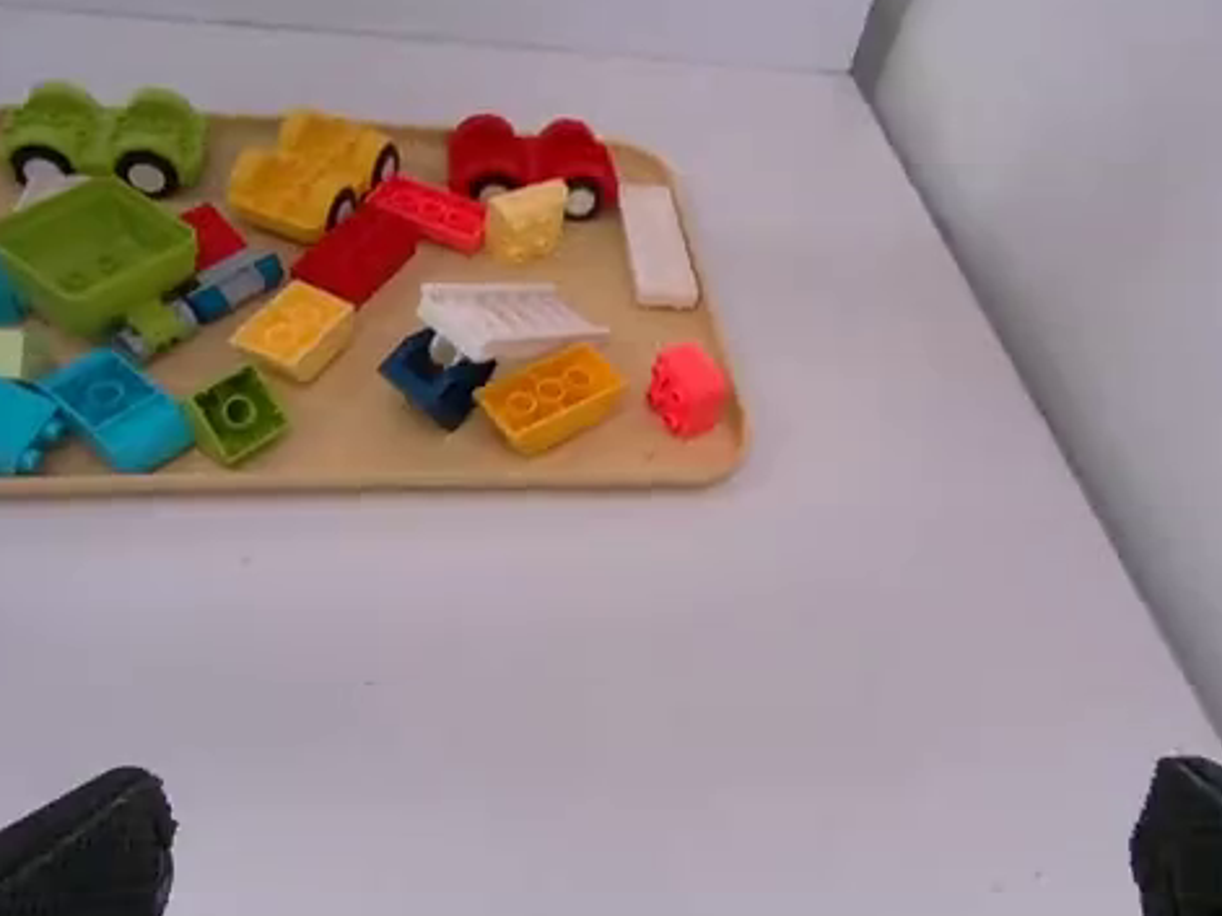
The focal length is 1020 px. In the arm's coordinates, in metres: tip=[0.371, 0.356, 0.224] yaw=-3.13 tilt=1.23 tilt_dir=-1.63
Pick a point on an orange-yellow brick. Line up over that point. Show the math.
Orange-yellow brick: pixel (551, 400)
Spot straight below the gripper: below the image
Offset right in the image ~ -0.005 m
Offset up in the image ~ 0.290 m
Image right, in the arm's axes = (cos(yaw), sin(yaw)) = (cos(-3.13), sin(-3.13)) = (-1.000, -0.012)
Image up, in the arm's axes = (-sin(yaw), cos(yaw)) = (0.012, -1.000)
Move = offset right * image right + offset up * image up = -0.005 * (-1.000, -0.012) + 0.290 * (0.012, -1.000) = (0.008, -0.290) m
Target = tip + move = (0.371, 0.356) + (0.008, -0.290) = (0.379, 0.066) m
Length of the move = sqrt(0.008**2 + (-0.290)**2) = 0.290 m
Lined up before the move (within 0.02 m)? 0.290 >= 0.02, so no
